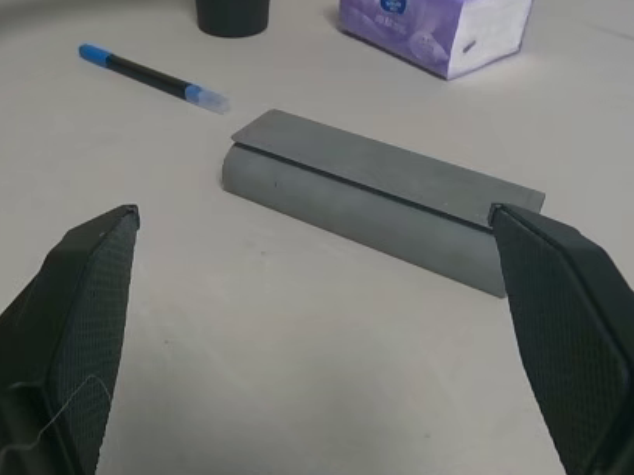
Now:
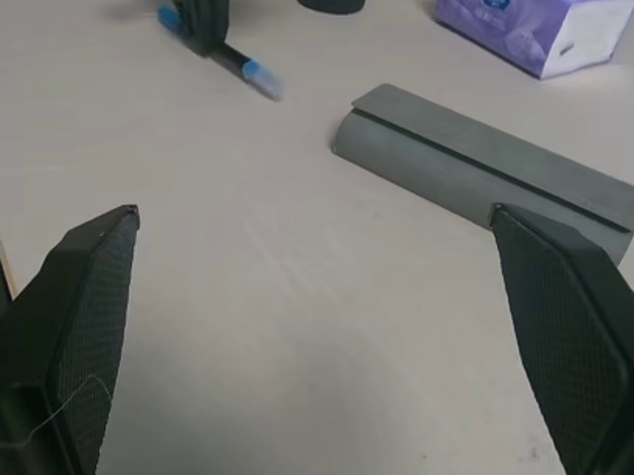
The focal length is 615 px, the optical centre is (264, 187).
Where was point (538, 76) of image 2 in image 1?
[444, 78]
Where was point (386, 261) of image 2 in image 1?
[271, 303]
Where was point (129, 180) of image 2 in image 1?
[2, 248]
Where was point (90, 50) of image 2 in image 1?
out of view
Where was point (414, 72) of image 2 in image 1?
[316, 89]
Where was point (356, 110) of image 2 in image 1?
[237, 144]
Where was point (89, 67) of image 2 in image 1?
out of view
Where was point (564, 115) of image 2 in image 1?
[471, 115]
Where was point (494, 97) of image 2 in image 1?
[398, 105]
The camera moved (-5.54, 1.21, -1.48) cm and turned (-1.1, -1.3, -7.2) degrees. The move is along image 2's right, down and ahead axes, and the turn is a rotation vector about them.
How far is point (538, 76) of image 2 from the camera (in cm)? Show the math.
In image 1: (444, 78)
Lens distortion: small
Without the rotation = (444, 78) rotated by (1.1, 1.3, 7.2) degrees = (473, 90)
Disparity in x = 473 − 538 = -65 px
Pixels from centre = 473 − 264 = 209 px
Depth = (focal length × move right − pixels from centre × move ahead) / disparity = (615 × (-5.54) − 209 × (-1.48)) / (-65) = (-3407.1 − (-309.32)) / (-65) = -3097.78 / (-65) = 47.7 cm
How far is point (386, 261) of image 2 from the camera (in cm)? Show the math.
In image 1: (271, 303)
Lens distortion: small
Without the rotation = (271, 303) rotated by (1.1, 1.3, 7.2) degrees = (271, 292)
Disparity in x = 271 − 386 = -115 px
Pixels from centre = 271 − 264 = 7 px
Depth = (focal length × move right − pixels from centre × move ahead) / disparity = (615 × (-5.54) − 7 × (-1.48)) / (-115) = (-3407.1 − (-10.36)) / (-115) = -3396.74 / (-115) = 29.5 cm
